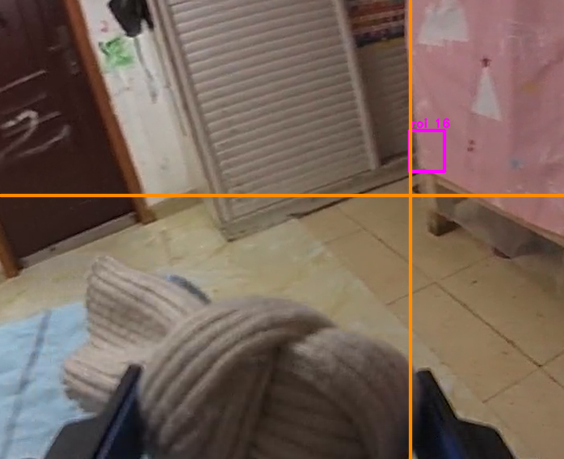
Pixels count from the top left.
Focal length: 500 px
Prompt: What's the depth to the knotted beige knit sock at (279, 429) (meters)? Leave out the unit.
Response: 0.1

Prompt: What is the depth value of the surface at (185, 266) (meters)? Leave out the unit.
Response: 2.0

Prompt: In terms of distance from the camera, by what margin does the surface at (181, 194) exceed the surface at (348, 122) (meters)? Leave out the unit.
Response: 0.5

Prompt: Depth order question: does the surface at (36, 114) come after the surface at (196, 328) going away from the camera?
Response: Yep

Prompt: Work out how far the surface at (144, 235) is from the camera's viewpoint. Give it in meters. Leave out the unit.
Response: 2.4

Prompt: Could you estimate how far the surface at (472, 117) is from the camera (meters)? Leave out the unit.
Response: 1.4

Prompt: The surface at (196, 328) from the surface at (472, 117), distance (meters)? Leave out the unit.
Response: 1.4

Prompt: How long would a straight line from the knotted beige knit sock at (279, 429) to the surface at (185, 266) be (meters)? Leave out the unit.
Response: 2.0

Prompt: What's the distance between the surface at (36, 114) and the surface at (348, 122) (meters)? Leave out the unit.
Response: 1.5

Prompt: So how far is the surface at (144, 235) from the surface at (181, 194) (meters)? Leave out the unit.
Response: 0.3

